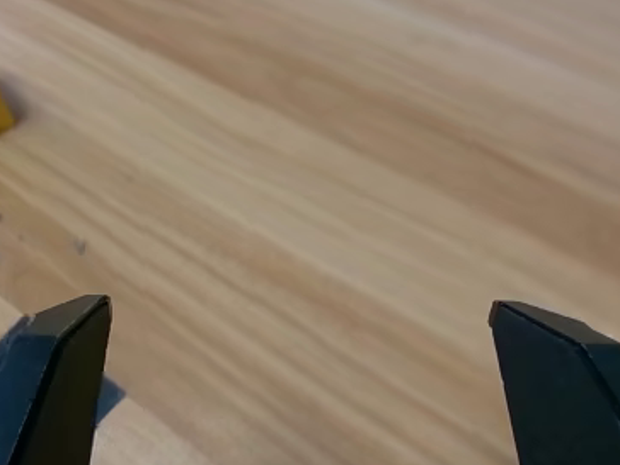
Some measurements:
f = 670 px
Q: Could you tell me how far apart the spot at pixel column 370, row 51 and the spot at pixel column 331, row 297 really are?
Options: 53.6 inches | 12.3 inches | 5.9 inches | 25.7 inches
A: 5.9 inches
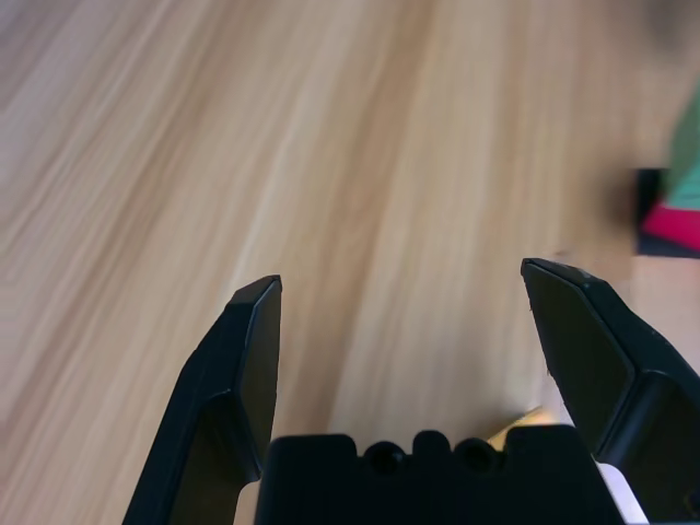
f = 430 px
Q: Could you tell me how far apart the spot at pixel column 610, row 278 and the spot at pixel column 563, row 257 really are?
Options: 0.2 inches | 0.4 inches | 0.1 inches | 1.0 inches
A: 1.0 inches
